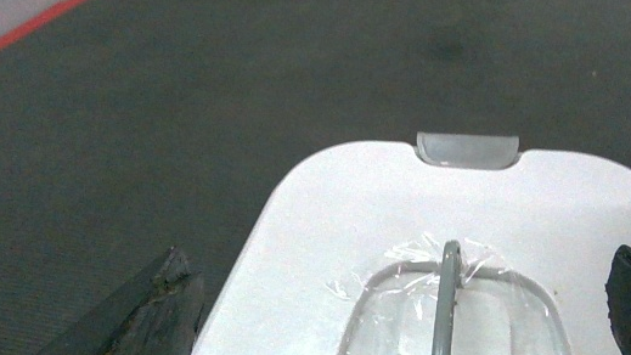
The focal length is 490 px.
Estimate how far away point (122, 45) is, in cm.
55.0
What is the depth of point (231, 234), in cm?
29.8
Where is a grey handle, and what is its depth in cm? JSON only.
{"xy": [450, 266], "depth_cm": 23.8}
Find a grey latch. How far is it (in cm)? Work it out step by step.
Position in the image: (479, 152)
Edges: (418, 149), (517, 153)
Size in pixels = sqrt((517 - 418)**2 + (153 - 149)**2) = 99 px
Actual size ~ 6.3 cm
Distance = focal length * actual size / size in pixels = 490 * 6.3 / 99 = 31.2 cm
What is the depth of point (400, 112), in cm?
38.4
